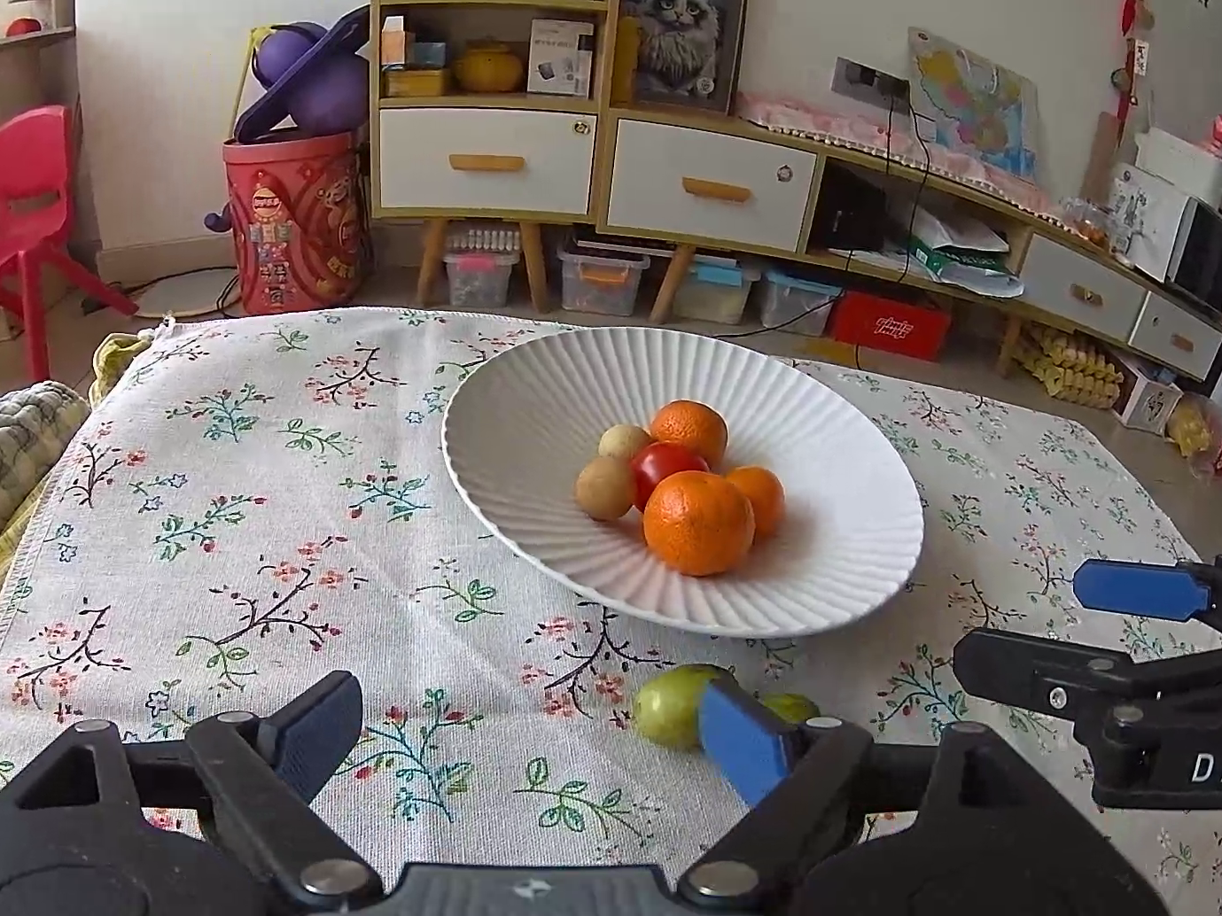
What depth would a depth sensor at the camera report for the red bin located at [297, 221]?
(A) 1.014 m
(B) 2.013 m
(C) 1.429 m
A

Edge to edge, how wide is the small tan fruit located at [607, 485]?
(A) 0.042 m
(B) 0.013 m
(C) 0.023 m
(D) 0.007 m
C

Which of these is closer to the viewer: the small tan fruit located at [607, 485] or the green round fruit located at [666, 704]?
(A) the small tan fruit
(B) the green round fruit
B

